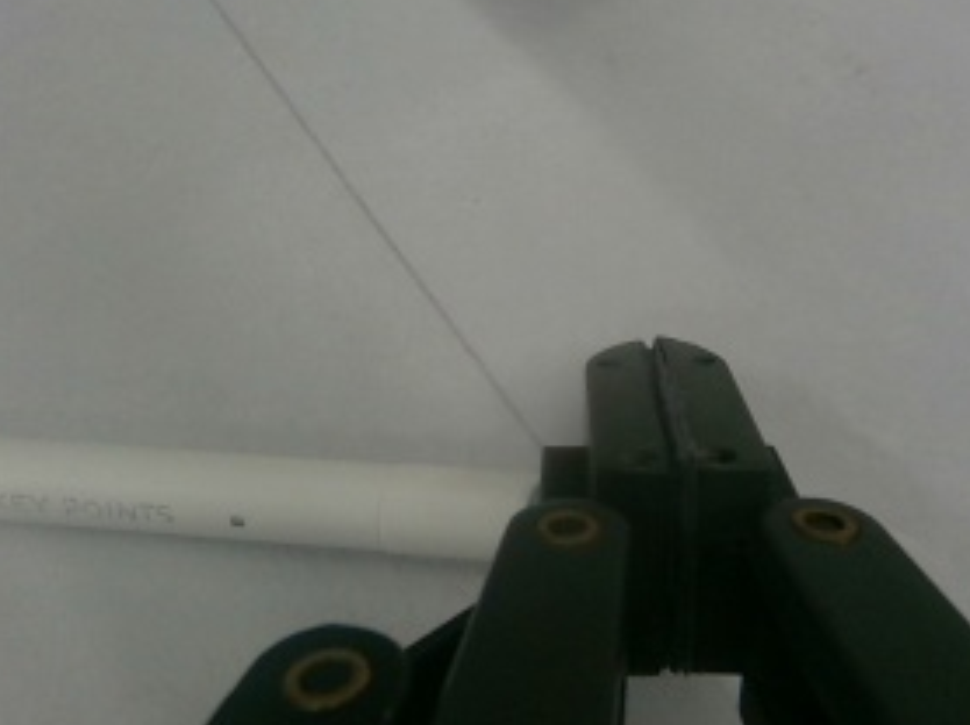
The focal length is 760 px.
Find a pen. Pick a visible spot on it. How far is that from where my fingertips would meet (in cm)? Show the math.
Where the fingertips would meet: at (641, 405), depth ≈ 11.2 cm
Pen: at (172, 500), depth ≈ 11.2 cm
Forward = object depth - fingertip depth = 11.2 - 11.2 = 0.0 cm
Right of the fingertips ≈ -6.9 cm
Down from the fingertips ≈ 1.4 cm
Straight-line distance = √(forward² + right² + down²) = √(0.0² + (-6.9)² + 1.4²) = 7.0 cm
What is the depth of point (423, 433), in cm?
12.0
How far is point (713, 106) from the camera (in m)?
0.138
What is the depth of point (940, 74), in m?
0.137
